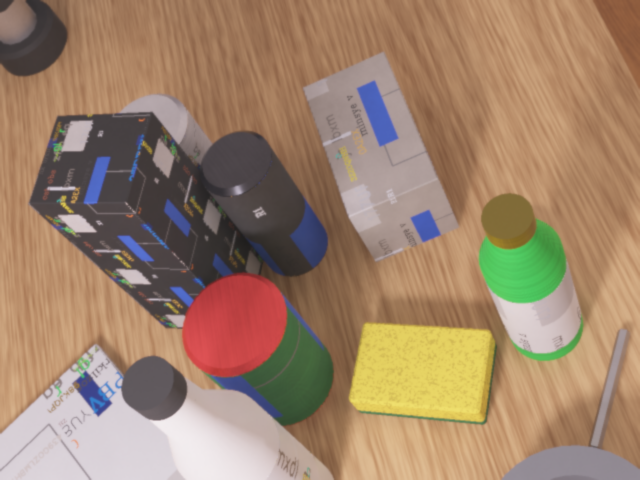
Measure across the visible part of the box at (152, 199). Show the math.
Physical size ≈ 9.7 cm
Opposite edges: (84, 254), (195, 166)
Apparent size = √((195 − 84)² + (254 − 166)²) = 142 px
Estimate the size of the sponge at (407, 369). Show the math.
Physical size ≈ 9.5 cm
Opposite edges: (355, 364), (492, 378)
Apparent size = √((492 − 355)² + (378 − 364)²) = 138 px
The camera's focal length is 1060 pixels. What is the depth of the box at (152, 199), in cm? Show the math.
Distance from the camera = focal length × physical size ÷ apparent size = 1060 × 9.7 ÷ 142 = 72.4 cm
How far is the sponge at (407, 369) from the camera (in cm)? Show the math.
Distance from the camera = focal length × physical size ÷ apparent size = 1060 × 9.5 ÷ 138 = 73.0 cm
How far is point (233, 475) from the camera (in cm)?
60.6
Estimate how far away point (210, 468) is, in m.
0.599
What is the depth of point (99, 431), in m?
0.802
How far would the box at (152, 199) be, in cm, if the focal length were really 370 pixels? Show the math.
Distance from the camera = focal length × physical size ÷ apparent size = 370 × 9.7 ÷ 142 = 25.3 cm
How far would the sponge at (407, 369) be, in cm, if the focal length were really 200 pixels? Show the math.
Distance from the camera = focal length × physical size ÷ apparent size = 200 × 9.5 ÷ 138 = 13.8 cm
